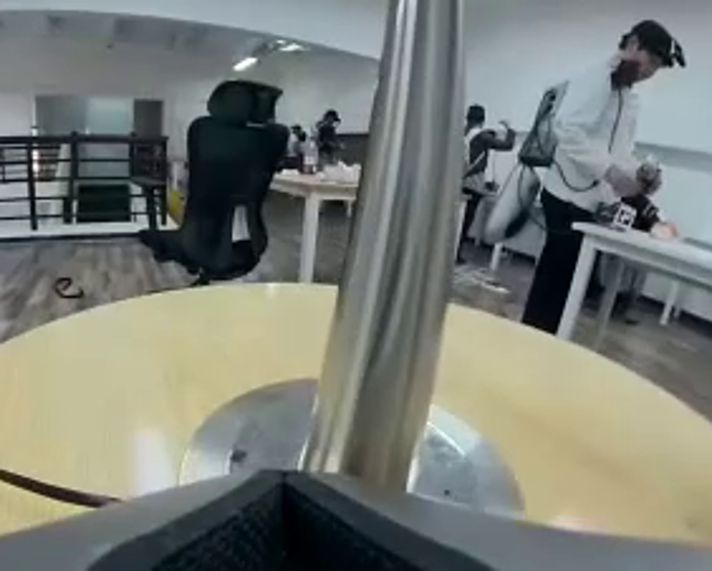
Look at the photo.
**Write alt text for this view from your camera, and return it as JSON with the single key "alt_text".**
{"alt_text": "A metal post on a pale wooden surface, with a black office chair and people working at white tables in the background"}

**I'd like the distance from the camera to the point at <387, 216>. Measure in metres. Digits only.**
0.118

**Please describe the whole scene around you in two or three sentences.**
In front of me is a pale wood-coloured surface with a rounded edge, and a shiny metal post stands on it on a round metal base. Beyond it is a room with a wood-look floor, where a black office chair stands on the left near a dark railing. On the right, a person in a cap and a light jacket stands at a white table holding something, and other people are farther back.

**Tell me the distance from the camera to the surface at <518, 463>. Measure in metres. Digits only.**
0.233

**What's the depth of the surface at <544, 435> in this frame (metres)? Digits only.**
0.263

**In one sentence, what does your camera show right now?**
A shiny metal post rises from a round base on a light wood-coloured surface, with an office chair, white tables and several people in a large room behind it.

